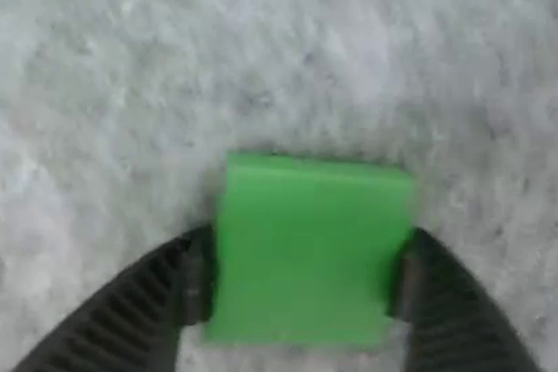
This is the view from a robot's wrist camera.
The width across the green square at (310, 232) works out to 32 mm.
